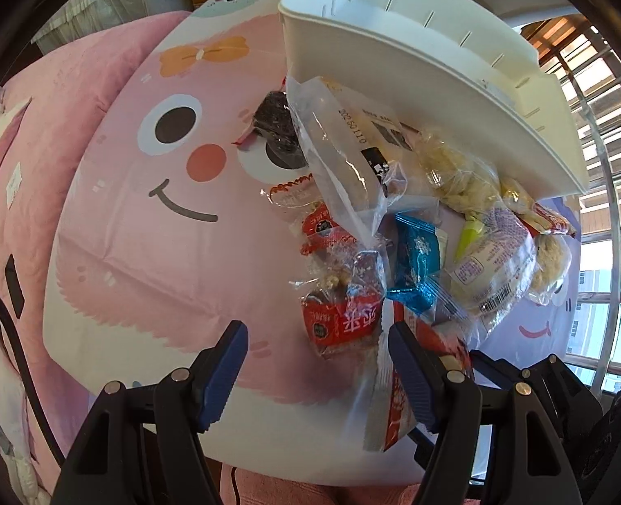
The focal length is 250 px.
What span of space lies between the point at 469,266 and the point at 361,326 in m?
0.079

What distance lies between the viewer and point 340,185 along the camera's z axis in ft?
0.341

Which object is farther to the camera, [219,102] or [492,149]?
[219,102]

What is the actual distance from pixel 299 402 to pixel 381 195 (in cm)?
15.5

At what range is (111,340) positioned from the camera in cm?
15.7

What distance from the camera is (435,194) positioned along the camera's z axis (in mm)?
159

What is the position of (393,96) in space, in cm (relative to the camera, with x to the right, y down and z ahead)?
(6.3, -12.1, 16.0)

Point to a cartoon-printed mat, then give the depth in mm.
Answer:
(161, 270), 167 mm

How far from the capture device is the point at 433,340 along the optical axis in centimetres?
13.2

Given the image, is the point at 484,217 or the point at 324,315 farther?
the point at 484,217

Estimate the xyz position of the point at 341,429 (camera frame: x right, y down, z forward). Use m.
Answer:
(0.024, 0.140, 0.164)

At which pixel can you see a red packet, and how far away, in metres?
(341,315), 0.135 metres

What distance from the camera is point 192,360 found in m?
0.162

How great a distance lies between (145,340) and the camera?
0.160 metres

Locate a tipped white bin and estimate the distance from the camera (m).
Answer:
(431, 70), 0.116 m

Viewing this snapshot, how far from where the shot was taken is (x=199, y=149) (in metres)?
0.179

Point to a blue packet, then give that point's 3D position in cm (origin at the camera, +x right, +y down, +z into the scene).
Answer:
(415, 258), at (6.9, 0.4, 15.7)

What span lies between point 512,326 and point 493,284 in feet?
0.372

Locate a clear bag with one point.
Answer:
[345,164]

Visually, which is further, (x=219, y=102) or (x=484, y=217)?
(x=219, y=102)

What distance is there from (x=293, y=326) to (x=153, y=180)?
162 millimetres

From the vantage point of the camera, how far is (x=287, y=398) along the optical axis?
0.540ft

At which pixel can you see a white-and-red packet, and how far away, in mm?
(392,410), 115 mm
